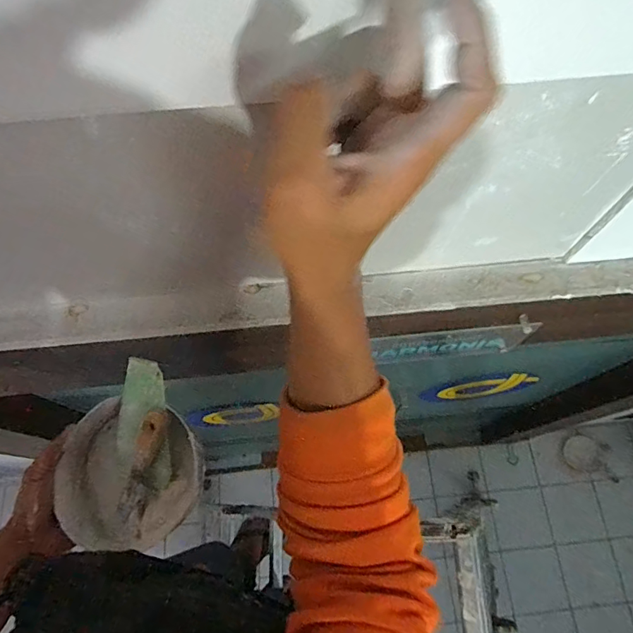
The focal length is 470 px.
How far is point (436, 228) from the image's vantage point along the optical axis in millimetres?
495

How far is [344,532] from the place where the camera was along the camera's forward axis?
311 millimetres

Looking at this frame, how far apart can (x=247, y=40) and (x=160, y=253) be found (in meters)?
0.272

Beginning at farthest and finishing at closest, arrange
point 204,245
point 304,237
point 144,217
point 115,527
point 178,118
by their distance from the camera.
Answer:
point 115,527
point 204,245
point 144,217
point 178,118
point 304,237

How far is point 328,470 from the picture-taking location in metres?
0.316

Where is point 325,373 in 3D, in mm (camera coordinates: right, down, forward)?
(5, 36, 295)

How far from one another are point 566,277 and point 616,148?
0.210 meters

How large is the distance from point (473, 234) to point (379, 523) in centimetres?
33.5

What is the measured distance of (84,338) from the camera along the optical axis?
55.7cm

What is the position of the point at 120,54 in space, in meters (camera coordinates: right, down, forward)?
(-0.113, -0.151, 0.269)

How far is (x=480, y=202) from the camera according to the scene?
17.98 inches

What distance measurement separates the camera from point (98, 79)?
28.3 cm

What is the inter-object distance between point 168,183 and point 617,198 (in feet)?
1.416

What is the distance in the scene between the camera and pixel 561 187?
0.449 metres

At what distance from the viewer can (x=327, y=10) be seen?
9.97 inches

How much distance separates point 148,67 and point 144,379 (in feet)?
1.198

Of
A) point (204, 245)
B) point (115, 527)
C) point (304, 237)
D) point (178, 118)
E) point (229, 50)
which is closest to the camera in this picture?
point (304, 237)

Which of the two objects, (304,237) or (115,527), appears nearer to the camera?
(304,237)

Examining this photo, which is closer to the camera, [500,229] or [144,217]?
[144,217]

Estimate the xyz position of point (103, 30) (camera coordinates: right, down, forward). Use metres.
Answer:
(-0.116, -0.156, 0.255)

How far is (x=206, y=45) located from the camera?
266 millimetres

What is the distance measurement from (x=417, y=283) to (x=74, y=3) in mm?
436

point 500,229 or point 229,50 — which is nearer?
point 229,50
